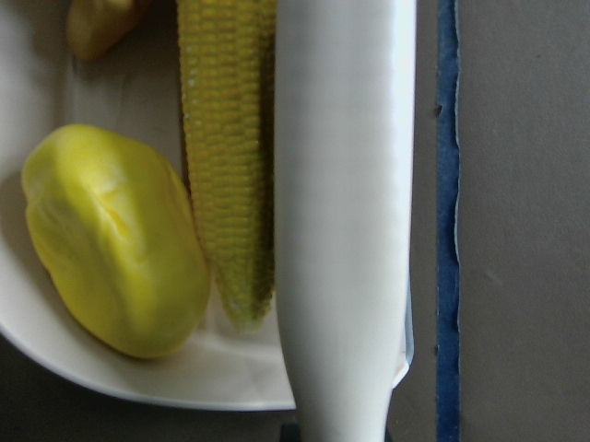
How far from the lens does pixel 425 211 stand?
0.20 metres

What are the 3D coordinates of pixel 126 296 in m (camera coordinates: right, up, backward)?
(-0.058, -0.026, -0.147)

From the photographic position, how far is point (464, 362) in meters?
0.20

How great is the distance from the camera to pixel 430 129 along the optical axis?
0.643ft

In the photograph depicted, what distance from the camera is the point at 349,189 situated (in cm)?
9.9

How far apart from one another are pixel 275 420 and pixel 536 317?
0.13m

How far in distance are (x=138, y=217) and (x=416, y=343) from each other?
0.443 feet

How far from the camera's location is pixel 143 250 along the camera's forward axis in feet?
0.48

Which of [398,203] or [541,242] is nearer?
[398,203]

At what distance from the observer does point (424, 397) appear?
19.8 centimetres

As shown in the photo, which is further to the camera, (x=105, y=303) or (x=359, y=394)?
(x=105, y=303)

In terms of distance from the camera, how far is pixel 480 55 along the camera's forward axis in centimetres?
19.2

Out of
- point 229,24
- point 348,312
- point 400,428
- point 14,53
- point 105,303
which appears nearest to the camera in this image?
point 348,312

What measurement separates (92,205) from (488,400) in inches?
7.33

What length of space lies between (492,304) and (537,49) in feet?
0.38

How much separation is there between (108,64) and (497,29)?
17.9cm

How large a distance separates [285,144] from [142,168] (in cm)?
7.3

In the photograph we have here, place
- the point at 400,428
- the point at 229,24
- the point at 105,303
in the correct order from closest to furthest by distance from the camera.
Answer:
the point at 229,24, the point at 105,303, the point at 400,428

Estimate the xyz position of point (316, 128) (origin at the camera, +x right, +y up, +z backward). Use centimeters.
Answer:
(0.5, 2.1, -10.0)

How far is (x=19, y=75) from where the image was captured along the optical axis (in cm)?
17.8

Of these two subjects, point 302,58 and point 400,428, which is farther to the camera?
point 400,428

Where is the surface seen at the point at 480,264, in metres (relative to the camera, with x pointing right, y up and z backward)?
(0.084, -0.021, -0.194)

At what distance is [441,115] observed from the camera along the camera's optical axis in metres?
0.20
